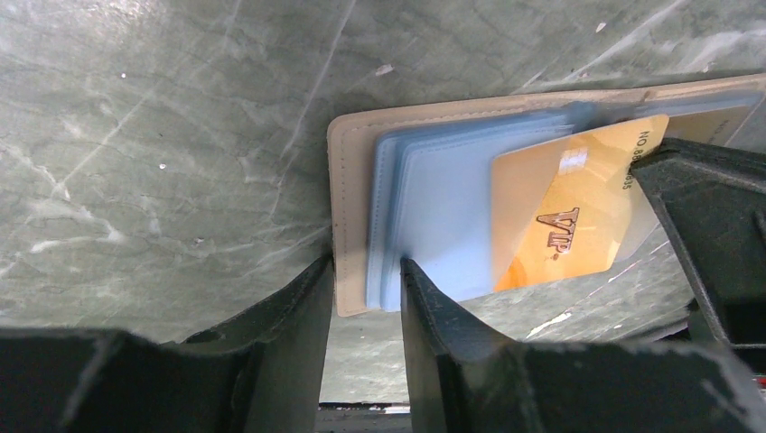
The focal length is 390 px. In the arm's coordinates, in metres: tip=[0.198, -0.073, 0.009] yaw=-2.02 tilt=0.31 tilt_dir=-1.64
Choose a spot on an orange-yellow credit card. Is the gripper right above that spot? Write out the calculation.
Orange-yellow credit card: at (565, 185)
Where the gripper would land: (366, 264)
Error right in the picture ≈ 0.068 m
Error up in the picture ≈ 0.033 m
Picture right, in the arm's axes = (cos(yaw), sin(yaw)) = (cos(-2.02), sin(-2.02)) = (-0.434, -0.901)
Picture up, in the arm's axes = (-sin(yaw), cos(yaw)) = (0.901, -0.434)
Move = error right * picture right + error up * picture up = 0.068 * (-0.434, -0.901) + 0.033 * (0.901, -0.434) = (0.000, -0.076) m
Goal = tip + move = (0.198, -0.073) + (0.000, -0.076) = (0.198, -0.149) m
Distance to move = sqrt(0.000^2 + (-0.076)^2) = 0.076 m
Lined up (within 0.02 m)? 0.076 >= 0.02, so no
